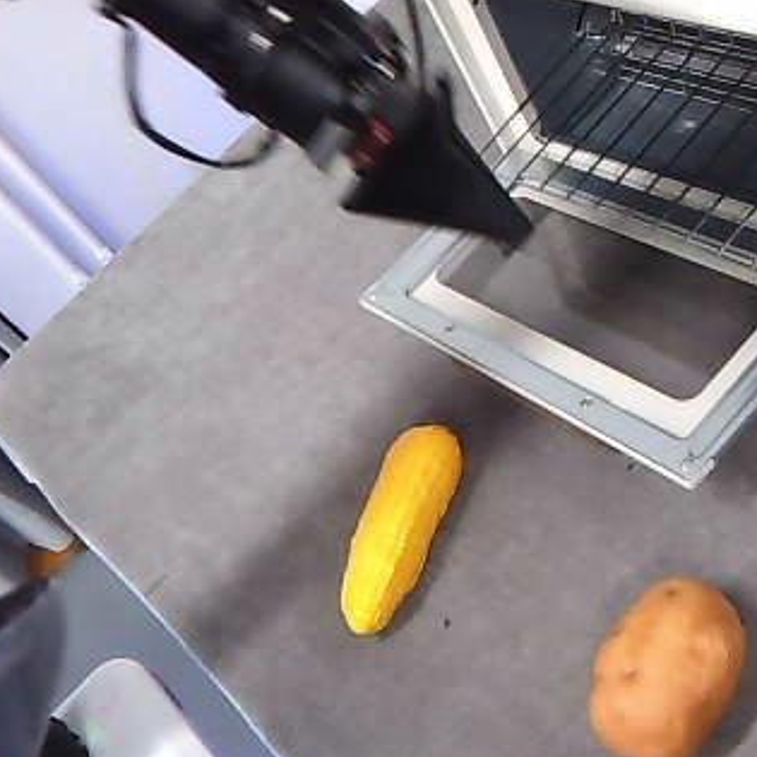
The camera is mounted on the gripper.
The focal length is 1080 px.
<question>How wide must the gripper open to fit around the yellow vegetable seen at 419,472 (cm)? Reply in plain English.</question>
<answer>Around 4.3 cm, I'd say.</answer>
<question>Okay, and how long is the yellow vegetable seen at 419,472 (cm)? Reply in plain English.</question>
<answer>13.4 cm or so.</answer>
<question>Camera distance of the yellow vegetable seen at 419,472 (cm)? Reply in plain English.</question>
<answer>Looks like 64.6 cm.</answer>
